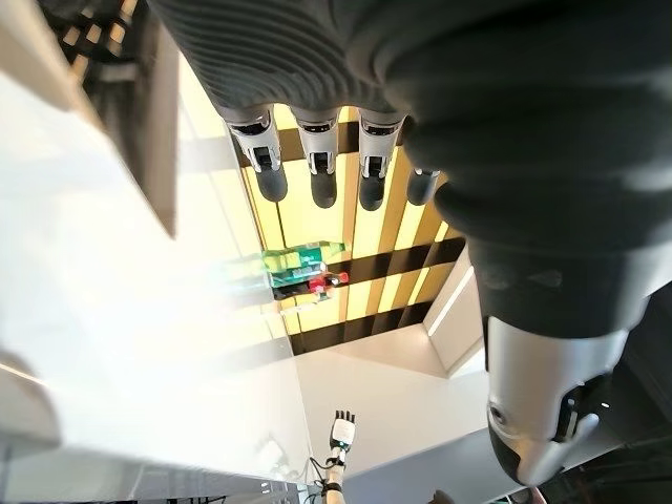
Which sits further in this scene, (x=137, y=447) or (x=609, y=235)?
(x=137, y=447)

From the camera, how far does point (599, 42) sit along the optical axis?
1.75 inches

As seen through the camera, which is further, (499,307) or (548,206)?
(499,307)

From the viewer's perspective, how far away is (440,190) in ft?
0.264

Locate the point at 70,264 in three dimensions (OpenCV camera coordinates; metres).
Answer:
(-0.064, -0.002, 0.077)

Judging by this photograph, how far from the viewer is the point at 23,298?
61mm

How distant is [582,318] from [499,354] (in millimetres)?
36

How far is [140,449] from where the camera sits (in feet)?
0.292

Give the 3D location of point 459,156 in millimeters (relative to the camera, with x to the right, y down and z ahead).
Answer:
(23, -22, 65)

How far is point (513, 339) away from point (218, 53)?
0.356ft

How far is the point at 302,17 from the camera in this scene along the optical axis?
0.065m

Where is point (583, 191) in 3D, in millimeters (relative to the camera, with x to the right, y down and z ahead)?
(41, -14, 57)

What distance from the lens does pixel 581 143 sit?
5.2 centimetres

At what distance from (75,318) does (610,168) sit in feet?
0.357

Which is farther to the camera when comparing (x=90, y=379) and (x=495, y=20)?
(x=90, y=379)

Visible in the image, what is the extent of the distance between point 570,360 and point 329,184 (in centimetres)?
13.8

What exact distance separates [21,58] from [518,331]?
14.7cm

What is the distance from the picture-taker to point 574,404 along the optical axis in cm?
11.4

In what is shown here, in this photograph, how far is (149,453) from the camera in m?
0.094

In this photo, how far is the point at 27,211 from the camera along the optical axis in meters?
0.067

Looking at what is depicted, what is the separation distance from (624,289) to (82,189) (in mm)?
135
